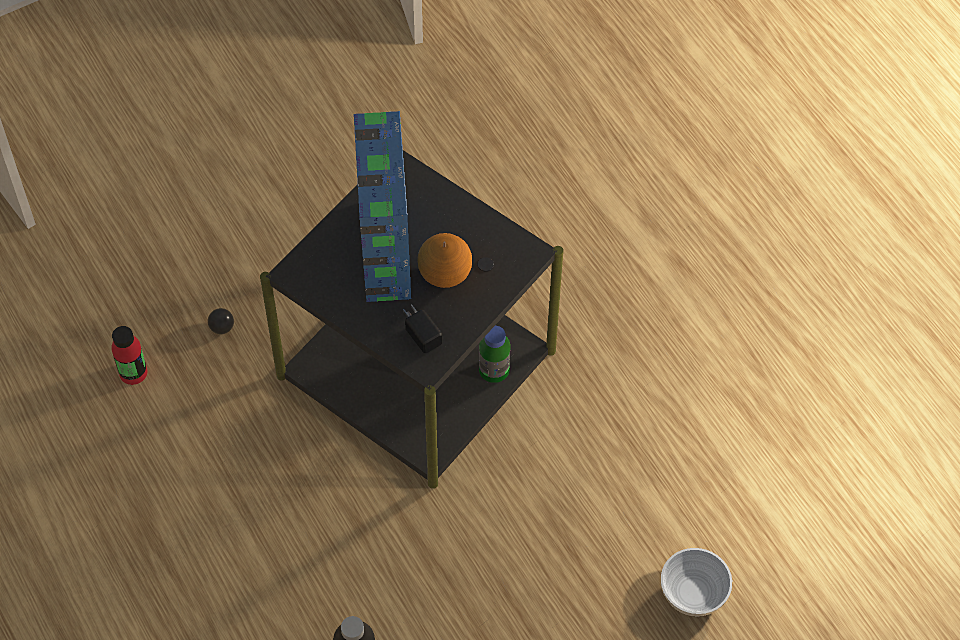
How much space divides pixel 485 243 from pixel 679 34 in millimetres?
742

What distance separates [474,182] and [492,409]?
0.422 m

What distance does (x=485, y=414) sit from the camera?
2888mm

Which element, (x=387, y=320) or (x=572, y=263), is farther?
(x=572, y=263)

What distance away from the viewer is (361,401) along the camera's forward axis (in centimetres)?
289.9

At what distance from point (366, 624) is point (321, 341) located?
506 millimetres

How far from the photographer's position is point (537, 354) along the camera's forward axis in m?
2.942

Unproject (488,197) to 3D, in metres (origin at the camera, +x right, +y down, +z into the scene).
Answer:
(0.013, -0.194, 3.111)

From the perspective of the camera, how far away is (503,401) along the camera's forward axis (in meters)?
2.908

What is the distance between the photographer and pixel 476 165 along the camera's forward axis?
3143 mm

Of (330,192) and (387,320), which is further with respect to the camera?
(330,192)

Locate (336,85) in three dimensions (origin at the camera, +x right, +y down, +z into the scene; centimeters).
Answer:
(-23.6, -38.5, 322.6)

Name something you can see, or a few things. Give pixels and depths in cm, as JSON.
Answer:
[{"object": "box", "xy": [382, 206], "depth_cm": 251.5}]

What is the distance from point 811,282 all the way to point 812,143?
0.876ft

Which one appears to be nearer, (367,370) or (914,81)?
(367,370)

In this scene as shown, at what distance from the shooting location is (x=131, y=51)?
3260 mm

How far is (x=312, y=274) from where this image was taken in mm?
2704

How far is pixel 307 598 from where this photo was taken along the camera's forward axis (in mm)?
2754
